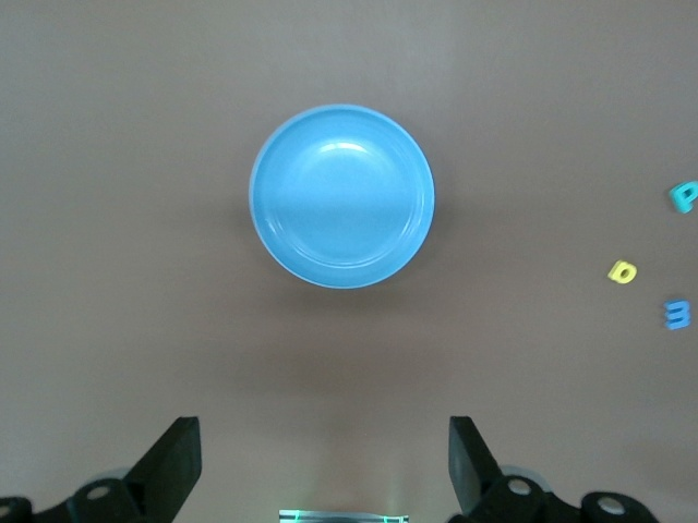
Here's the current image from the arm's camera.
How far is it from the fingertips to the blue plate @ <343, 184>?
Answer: Around 338 millimetres
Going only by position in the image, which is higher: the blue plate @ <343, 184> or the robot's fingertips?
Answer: The blue plate @ <343, 184>
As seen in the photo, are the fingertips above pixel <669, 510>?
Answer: Yes
